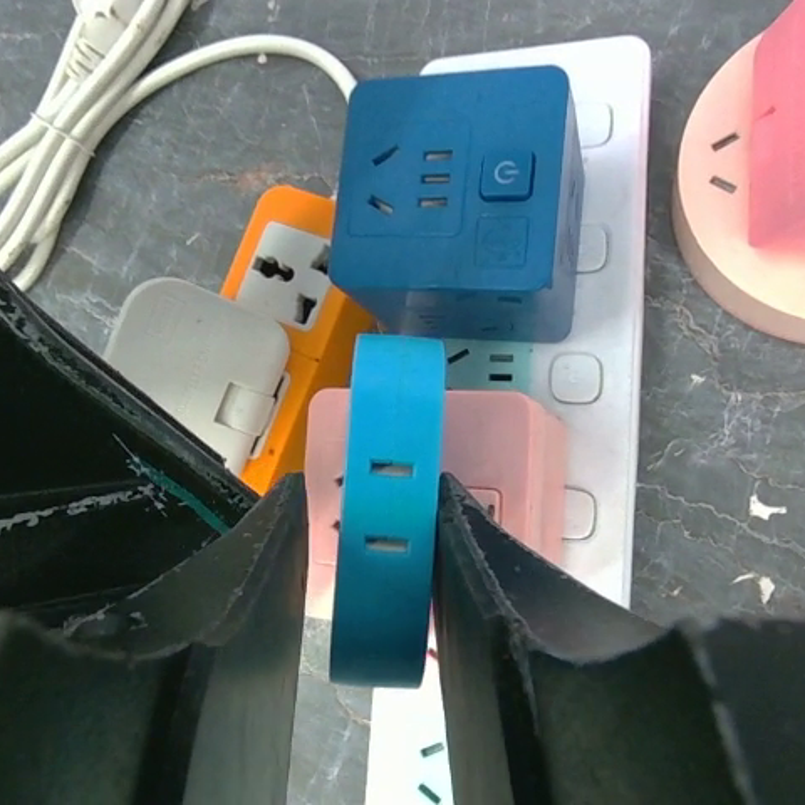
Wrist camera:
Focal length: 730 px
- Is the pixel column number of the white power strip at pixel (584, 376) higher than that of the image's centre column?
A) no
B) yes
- B
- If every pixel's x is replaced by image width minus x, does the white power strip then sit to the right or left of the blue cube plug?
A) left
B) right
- A
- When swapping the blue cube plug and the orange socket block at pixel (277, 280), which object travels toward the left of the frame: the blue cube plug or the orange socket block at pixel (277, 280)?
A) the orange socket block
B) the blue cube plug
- B
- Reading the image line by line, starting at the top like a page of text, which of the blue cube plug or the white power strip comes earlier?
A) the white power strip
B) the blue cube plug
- B
